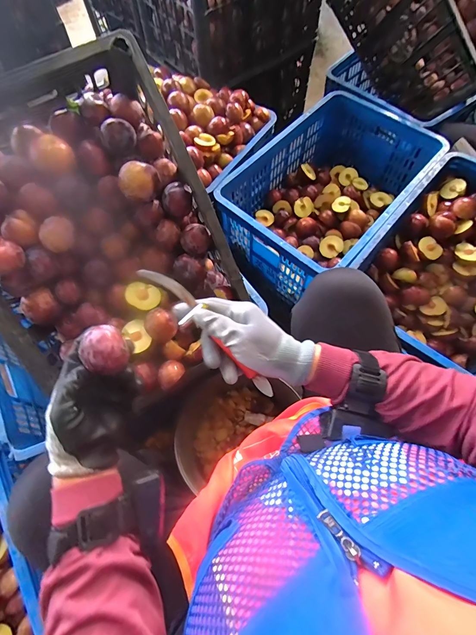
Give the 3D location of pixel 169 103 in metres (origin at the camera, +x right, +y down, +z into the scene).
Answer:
(-0.173, -0.539, 0.797)

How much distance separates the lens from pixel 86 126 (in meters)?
0.49

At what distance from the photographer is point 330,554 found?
21.1cm

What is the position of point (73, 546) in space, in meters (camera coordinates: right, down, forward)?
(-0.152, 0.212, 0.293)

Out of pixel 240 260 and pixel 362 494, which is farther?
pixel 240 260

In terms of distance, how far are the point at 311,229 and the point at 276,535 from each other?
0.80 metres

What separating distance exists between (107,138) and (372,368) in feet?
1.60

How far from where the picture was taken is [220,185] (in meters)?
0.77

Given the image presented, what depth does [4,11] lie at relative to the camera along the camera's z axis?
944mm

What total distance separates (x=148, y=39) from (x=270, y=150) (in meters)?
0.65

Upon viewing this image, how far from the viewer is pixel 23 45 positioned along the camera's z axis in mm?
1013

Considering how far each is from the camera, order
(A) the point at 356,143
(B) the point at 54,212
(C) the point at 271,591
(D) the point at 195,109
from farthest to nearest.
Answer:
(A) the point at 356,143 > (D) the point at 195,109 > (B) the point at 54,212 > (C) the point at 271,591

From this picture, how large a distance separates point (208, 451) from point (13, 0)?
4.599ft

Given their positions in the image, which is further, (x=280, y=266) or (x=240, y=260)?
(x=240, y=260)

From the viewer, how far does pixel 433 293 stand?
31.70 inches

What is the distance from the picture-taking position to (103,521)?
0.31 meters

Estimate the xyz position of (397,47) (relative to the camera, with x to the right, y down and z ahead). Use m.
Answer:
(0.440, -0.745, 0.876)

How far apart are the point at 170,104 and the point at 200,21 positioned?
0.739 feet

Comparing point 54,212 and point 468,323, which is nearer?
point 54,212

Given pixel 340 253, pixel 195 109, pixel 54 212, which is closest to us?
pixel 54 212

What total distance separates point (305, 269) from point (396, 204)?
27.4 cm

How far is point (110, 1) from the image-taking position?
1.04 m

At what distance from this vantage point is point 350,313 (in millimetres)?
496
